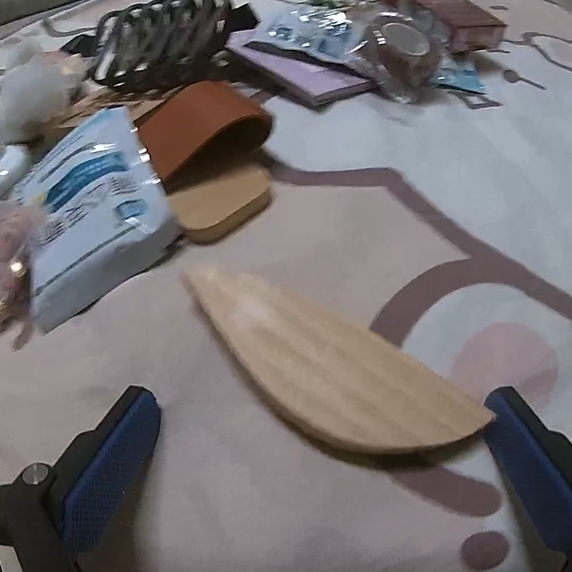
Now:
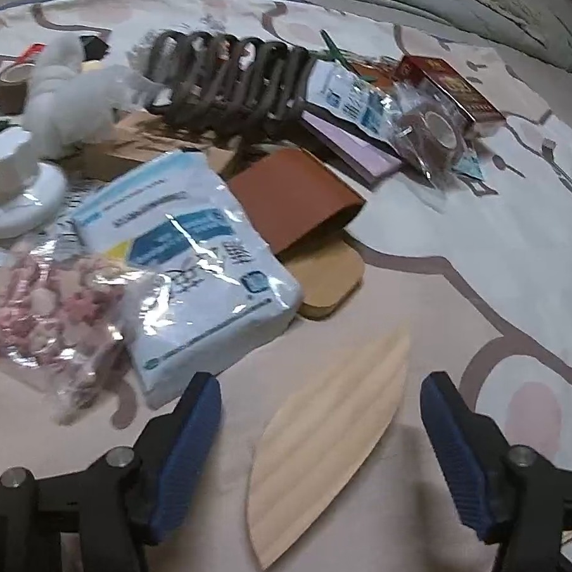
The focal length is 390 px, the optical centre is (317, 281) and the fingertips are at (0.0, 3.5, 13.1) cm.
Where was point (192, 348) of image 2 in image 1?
[67, 274]
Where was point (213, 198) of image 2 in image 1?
[119, 143]
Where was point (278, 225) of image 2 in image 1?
[169, 156]
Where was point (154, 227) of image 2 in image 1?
[64, 176]
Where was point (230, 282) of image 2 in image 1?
[106, 212]
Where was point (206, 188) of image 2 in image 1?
[115, 136]
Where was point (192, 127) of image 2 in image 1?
[134, 89]
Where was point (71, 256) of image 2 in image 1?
[4, 212]
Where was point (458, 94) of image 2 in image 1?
[442, 6]
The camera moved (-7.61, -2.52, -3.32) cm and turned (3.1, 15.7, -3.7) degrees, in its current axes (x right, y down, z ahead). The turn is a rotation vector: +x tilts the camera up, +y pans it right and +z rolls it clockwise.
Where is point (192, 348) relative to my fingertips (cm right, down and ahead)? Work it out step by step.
Same point in image 1: (67, 274)
Lens distortion: too large to triangulate
Depth by eye ~ 12.2 cm
Right of the camera ~ -4.1 cm
Down from the camera ~ 2.2 cm
From the fingertips = (right, down, depth) - fingertips = (-4.1, 2.2, 12.2) - (0.0, 3.5, 13.1) = (-4.1, -1.3, -0.9) cm
Would the fingertips close on that exact spot? maybe
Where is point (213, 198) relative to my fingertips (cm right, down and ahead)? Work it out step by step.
Same point in image 1: (119, 143)
Lens distortion: too large to triangulate
Depth by eye ~ 15.3 cm
Right of the camera ~ -4.2 cm
Down from the camera ~ -3.4 cm
From the fingertips = (right, down, depth) - fingertips = (-4.2, -3.4, 15.3) - (0.0, 3.5, 13.1) = (-4.2, -6.9, 2.2) cm
Would the fingertips close on that exact spot? no
